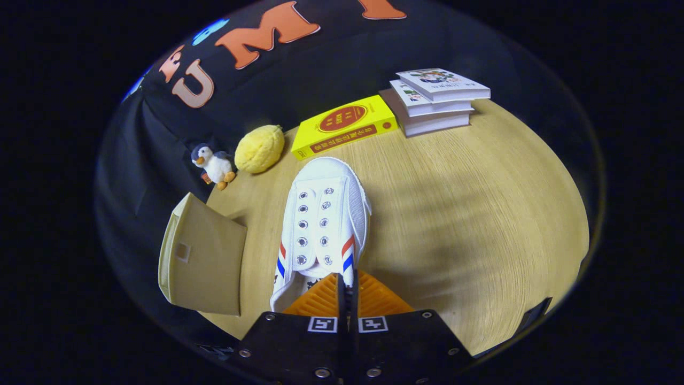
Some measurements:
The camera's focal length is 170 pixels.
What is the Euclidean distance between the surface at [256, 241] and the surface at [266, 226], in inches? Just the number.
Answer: 1.8
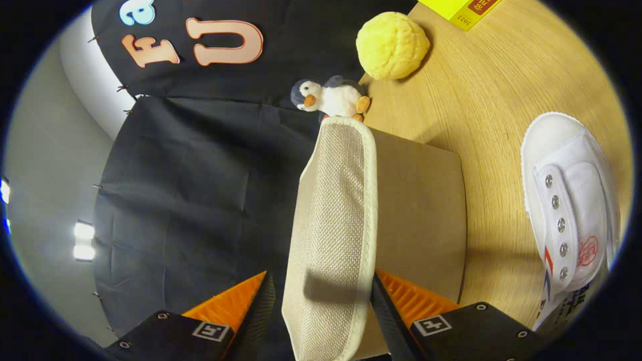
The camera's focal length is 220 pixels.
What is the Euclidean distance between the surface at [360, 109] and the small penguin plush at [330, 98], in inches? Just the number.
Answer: 3.3
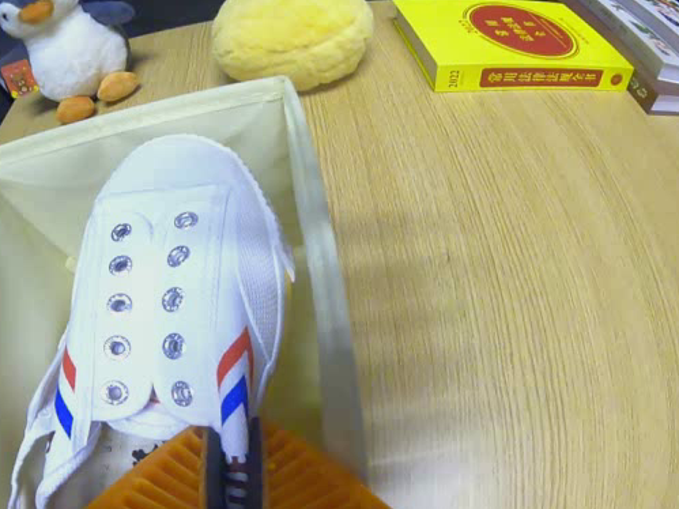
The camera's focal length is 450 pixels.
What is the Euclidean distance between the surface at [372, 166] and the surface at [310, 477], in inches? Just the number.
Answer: 12.3
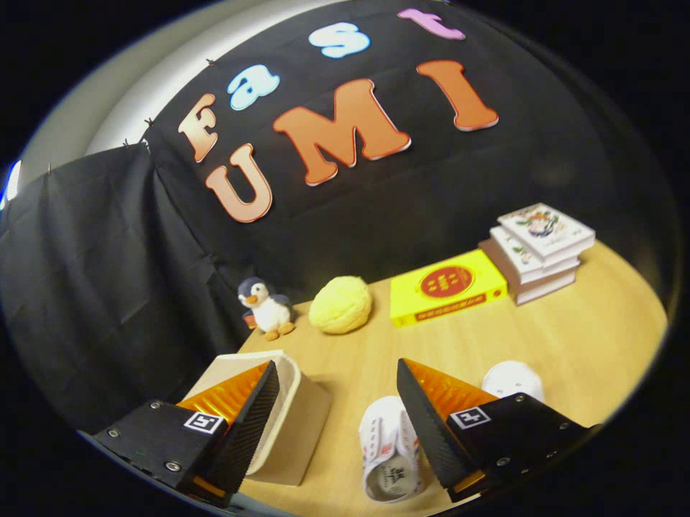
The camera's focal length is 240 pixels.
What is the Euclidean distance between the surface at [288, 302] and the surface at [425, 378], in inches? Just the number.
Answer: 24.3
